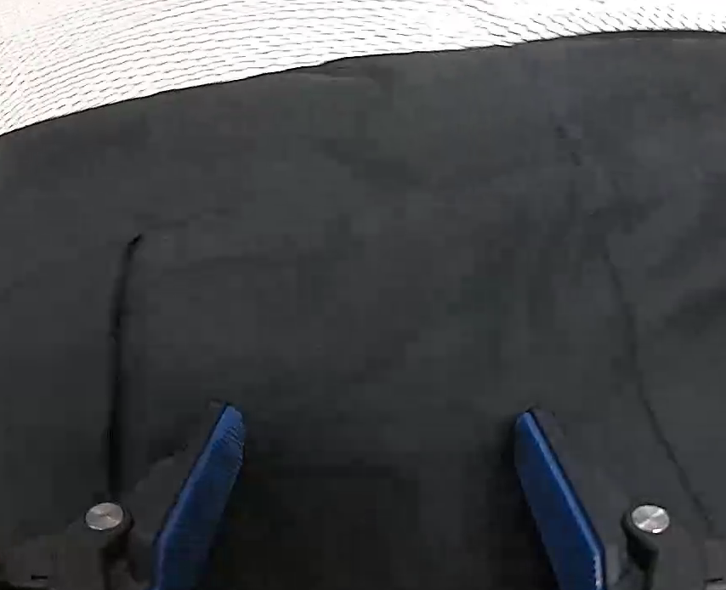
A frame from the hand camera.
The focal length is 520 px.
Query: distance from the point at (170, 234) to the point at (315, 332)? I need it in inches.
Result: 2.2 in
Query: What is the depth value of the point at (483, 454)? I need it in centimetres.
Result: 11.3 cm
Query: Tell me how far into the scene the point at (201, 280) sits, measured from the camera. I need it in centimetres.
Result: 13.9 cm
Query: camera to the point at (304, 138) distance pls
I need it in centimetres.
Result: 16.0 cm
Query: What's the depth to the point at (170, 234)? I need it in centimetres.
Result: 14.7 cm
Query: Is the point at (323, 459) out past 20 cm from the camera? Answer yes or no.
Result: No
